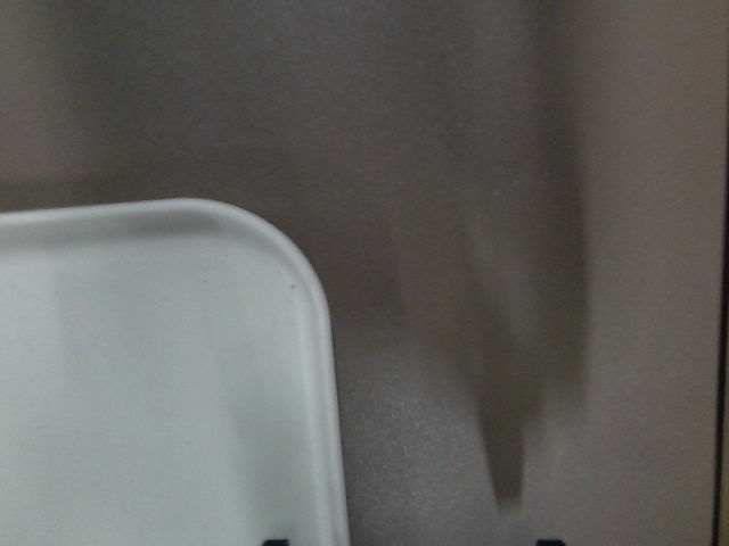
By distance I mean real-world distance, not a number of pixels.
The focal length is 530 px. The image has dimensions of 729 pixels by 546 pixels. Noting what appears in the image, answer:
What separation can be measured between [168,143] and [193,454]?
0.089 m

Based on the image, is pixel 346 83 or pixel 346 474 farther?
pixel 346 474

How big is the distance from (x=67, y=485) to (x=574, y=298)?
0.521ft

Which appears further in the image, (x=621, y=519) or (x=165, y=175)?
(x=621, y=519)

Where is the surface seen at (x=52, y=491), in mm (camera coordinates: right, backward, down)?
(-93, -156, 66)

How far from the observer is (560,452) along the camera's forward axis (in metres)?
0.161

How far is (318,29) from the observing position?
0.135 metres

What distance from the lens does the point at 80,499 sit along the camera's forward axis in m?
0.157

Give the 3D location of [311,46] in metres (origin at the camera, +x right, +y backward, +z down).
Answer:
(-0.014, -0.136, -0.058)

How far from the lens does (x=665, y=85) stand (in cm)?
14.2

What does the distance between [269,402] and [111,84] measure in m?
0.096

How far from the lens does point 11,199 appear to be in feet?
0.458

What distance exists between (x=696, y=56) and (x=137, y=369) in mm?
176

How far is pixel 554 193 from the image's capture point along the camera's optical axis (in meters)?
0.146

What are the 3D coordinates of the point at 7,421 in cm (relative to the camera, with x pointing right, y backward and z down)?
(-10.3, -15.1, 4.3)

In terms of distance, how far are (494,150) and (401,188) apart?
0.089 feet

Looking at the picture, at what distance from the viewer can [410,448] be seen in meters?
0.159

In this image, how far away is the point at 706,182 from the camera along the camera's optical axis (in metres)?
0.147

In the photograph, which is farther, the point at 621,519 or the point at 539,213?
the point at 621,519

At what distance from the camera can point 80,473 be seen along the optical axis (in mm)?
155

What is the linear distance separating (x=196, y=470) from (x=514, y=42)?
150mm
